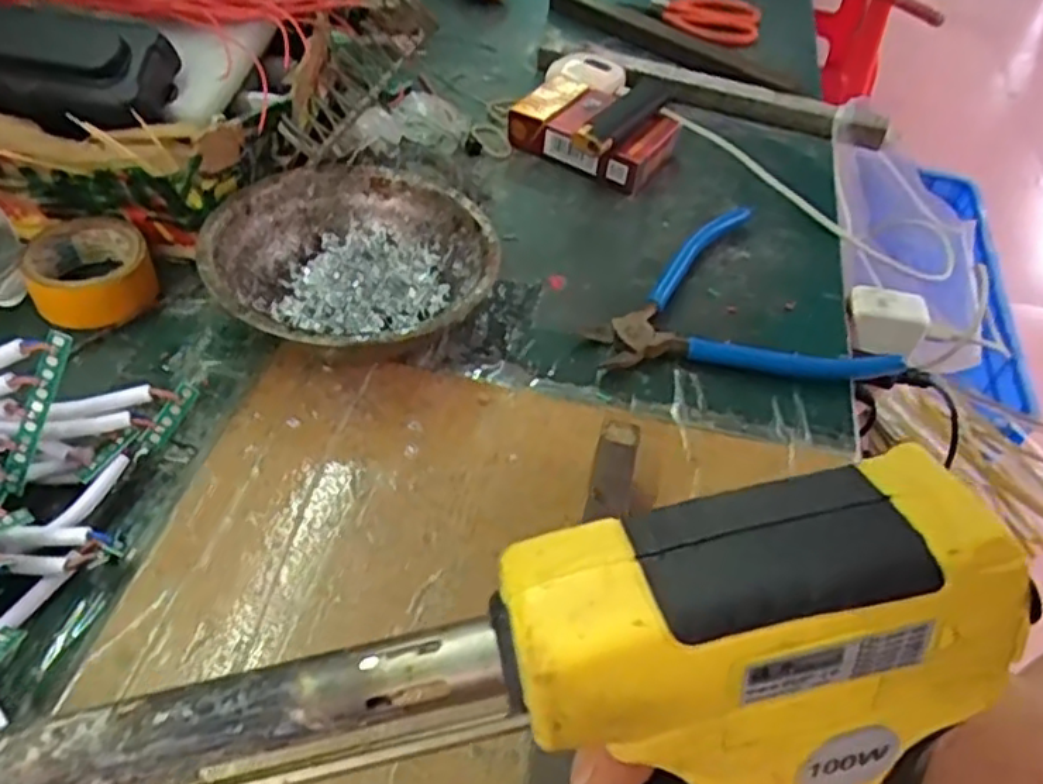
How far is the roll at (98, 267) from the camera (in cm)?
38.1
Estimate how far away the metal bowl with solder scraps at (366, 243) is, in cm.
37.8
